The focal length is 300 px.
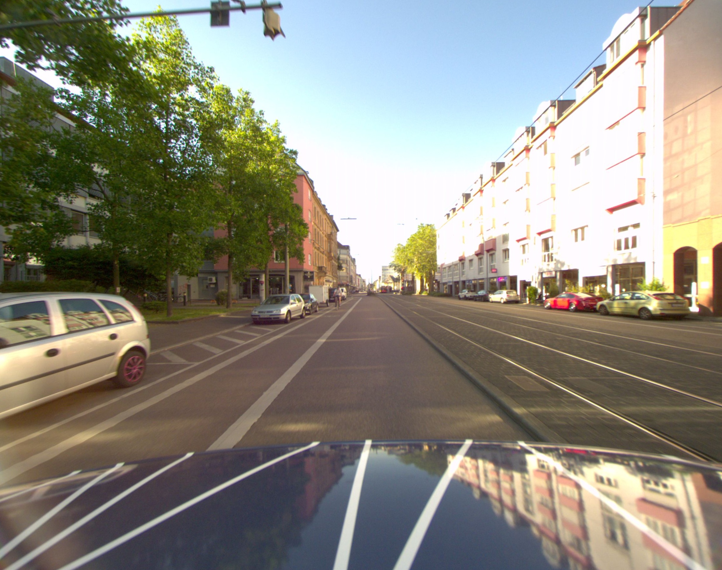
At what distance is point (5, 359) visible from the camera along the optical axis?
3.38 meters

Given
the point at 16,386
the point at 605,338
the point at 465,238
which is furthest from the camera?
the point at 465,238

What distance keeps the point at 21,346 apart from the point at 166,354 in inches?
188

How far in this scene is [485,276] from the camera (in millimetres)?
42154

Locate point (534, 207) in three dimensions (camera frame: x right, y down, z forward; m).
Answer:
(17.40, -7.69, 29.45)

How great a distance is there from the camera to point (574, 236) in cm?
2374

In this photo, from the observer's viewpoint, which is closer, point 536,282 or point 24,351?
point 24,351

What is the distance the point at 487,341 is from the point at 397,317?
7247mm

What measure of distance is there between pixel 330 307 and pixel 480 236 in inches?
1050

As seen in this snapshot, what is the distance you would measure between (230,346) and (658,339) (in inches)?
463

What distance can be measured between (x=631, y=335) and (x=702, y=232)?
1158cm

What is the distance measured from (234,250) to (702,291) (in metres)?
25.4

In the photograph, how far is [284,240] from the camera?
3056 centimetres

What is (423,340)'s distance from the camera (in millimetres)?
8174

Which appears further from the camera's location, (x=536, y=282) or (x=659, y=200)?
(x=536, y=282)

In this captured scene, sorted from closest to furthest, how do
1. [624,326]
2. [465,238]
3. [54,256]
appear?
[624,326], [54,256], [465,238]

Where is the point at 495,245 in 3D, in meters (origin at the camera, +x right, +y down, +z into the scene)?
(17.53, -5.15, 38.12)

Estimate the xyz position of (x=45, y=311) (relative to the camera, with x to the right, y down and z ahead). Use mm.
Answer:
(-4125, 355, 4003)

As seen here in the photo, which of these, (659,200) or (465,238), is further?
(465,238)

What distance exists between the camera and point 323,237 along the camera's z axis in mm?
53522

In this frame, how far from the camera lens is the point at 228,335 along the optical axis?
38.0 feet

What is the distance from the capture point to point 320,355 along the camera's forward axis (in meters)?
7.67

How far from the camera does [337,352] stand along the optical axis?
795 cm
